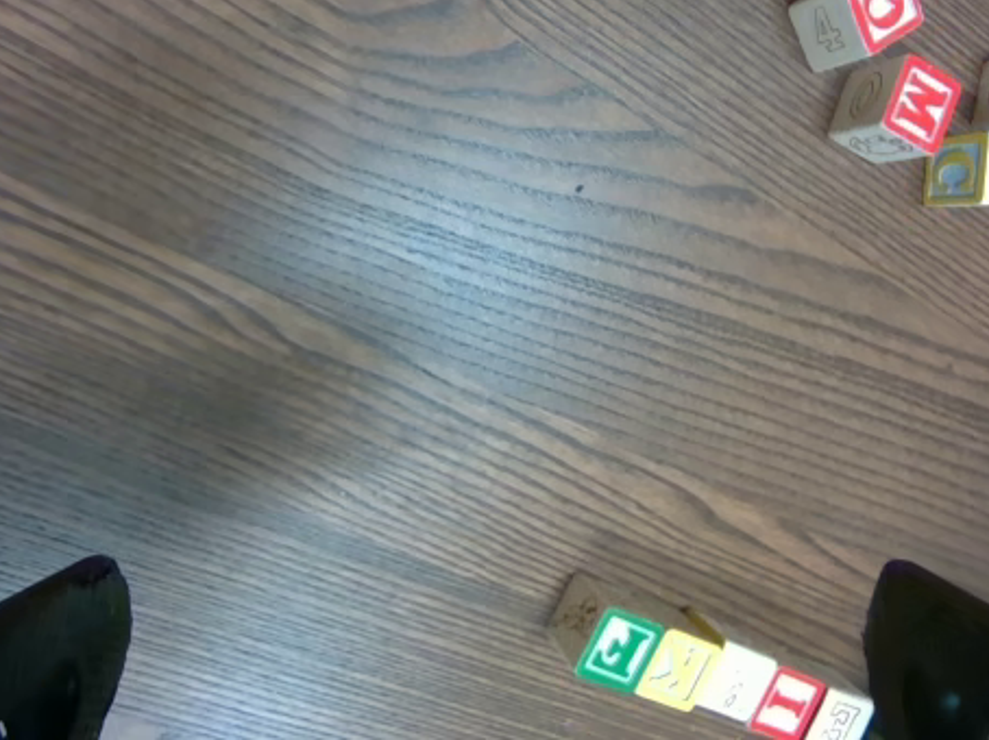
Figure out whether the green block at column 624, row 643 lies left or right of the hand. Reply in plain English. Looks like right.
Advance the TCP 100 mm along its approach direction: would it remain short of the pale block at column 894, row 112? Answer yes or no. Yes.
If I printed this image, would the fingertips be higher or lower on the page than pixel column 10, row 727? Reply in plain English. The fingertips are higher in the image.
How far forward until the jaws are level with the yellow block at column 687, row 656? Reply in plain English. 128 mm forward.
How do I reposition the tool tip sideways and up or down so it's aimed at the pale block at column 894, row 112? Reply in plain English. Needs 158 mm right and 35 mm up to point at the pale block at column 894, row 112.
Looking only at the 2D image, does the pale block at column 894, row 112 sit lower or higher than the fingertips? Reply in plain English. In the 2D image, the pale block at column 894, row 112 appears higher than the fingertips.
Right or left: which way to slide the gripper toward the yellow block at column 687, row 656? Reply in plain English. The yellow block at column 687, row 656? right.
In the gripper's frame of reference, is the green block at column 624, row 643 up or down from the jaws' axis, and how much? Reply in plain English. For the arm to point straight at the green block at column 624, row 643, its up/down shift in the end effector's frame is 148 mm down.
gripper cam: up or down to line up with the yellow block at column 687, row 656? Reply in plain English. The answer is down.
